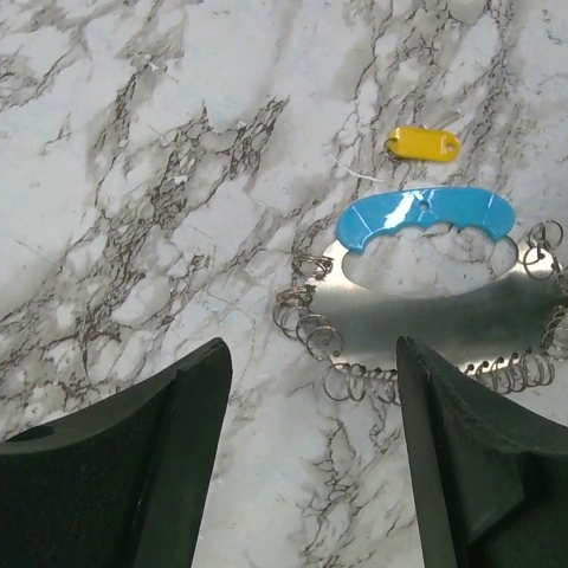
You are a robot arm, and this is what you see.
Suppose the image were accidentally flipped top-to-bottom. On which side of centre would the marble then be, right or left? Left.
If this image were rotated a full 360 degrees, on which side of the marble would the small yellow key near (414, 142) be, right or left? Right.
